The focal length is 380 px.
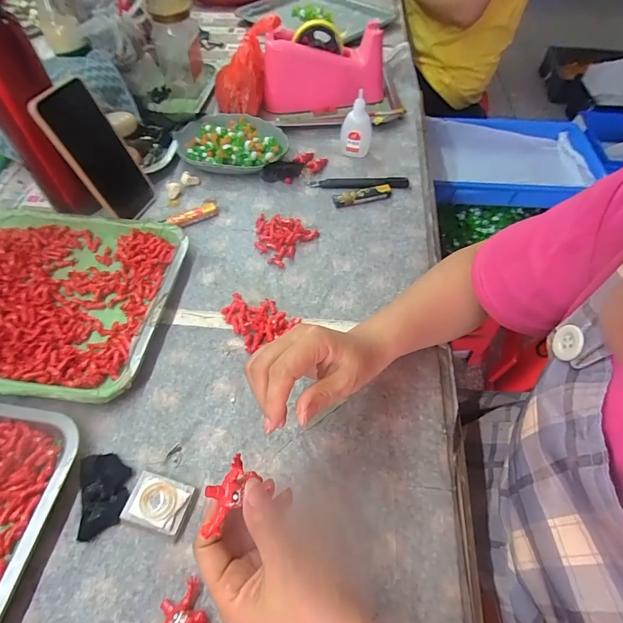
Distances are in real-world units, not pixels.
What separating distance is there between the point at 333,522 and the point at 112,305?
0.326 meters

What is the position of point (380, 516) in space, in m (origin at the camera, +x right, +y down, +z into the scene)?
(0.056, 0.170, 0.314)

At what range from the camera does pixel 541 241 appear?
0.297 m

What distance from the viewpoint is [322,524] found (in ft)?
1.022

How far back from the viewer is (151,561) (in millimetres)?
292

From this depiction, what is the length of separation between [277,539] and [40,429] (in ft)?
0.833

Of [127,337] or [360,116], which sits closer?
[127,337]

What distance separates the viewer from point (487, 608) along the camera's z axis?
0.347m

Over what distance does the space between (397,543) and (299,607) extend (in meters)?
0.118

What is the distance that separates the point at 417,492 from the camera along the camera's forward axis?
326 mm

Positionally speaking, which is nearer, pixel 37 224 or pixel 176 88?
pixel 37 224

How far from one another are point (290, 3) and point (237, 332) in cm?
89.7

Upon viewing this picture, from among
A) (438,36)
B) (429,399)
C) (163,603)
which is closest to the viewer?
(163,603)

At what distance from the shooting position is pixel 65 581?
0.281 m

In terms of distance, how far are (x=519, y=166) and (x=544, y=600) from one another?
855 mm

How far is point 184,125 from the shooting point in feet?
1.904

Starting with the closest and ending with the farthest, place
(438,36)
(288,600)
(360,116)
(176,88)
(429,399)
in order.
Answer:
(288,600) → (429,399) → (360,116) → (176,88) → (438,36)

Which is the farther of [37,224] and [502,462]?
[37,224]

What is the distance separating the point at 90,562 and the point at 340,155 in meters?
0.573

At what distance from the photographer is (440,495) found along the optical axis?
1.066 ft

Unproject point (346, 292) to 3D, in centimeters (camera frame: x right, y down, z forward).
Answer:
(3.9, -2.2, 44.7)

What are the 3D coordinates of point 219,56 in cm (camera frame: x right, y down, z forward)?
(-18.8, -51.3, 76.1)

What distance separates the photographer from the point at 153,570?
28.9 centimetres
